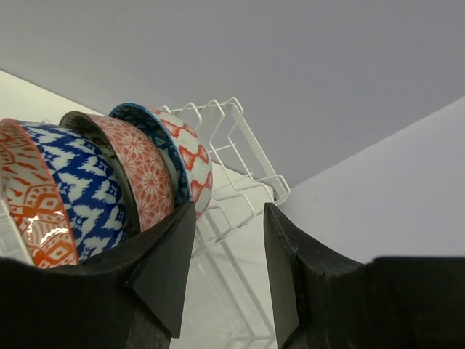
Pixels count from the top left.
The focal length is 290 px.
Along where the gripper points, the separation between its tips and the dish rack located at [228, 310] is 5.9 cm.
